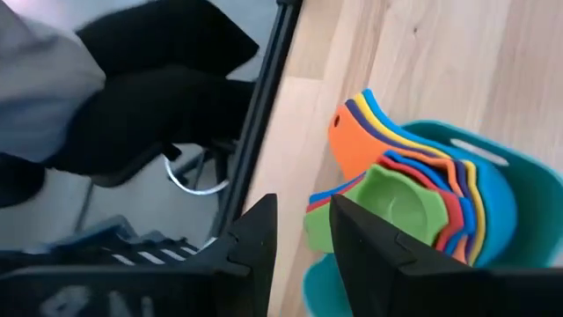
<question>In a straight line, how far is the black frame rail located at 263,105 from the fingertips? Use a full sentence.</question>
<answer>Right now, the black frame rail located at 263,105 is 231 mm from the gripper tips.</answer>
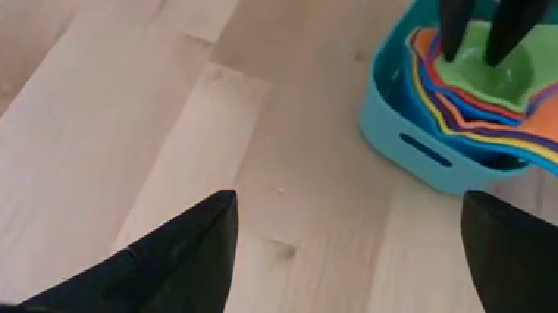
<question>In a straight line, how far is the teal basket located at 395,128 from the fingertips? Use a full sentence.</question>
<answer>Right now, the teal basket located at 395,128 is 170 mm from the gripper tips.</answer>
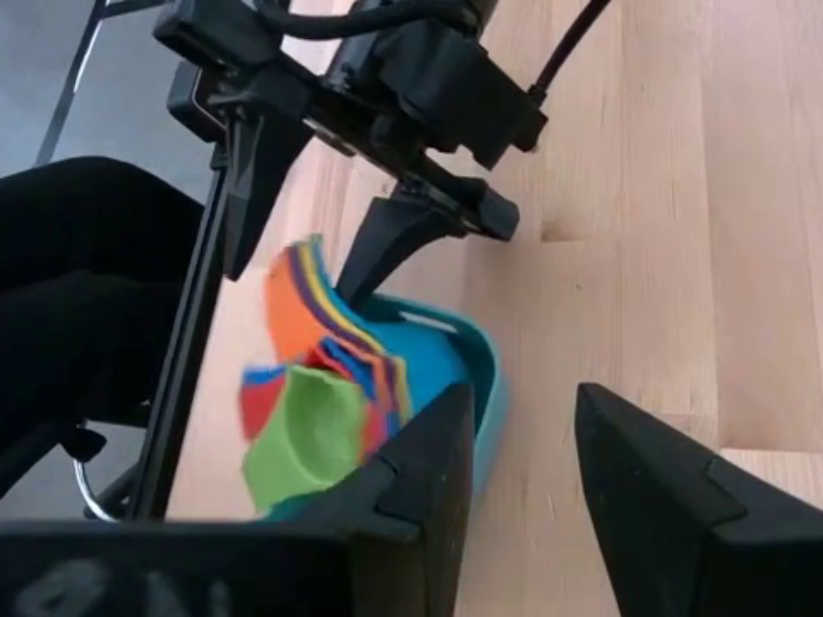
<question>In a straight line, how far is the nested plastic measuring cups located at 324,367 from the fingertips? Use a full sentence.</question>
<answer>Right now, the nested plastic measuring cups located at 324,367 is 186 mm from the gripper tips.</answer>
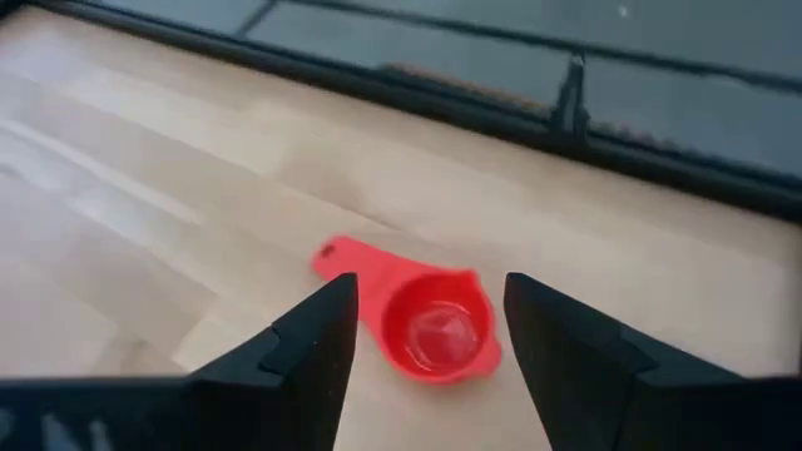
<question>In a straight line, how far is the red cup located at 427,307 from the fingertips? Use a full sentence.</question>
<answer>Right now, the red cup located at 427,307 is 135 mm from the gripper tips.</answer>
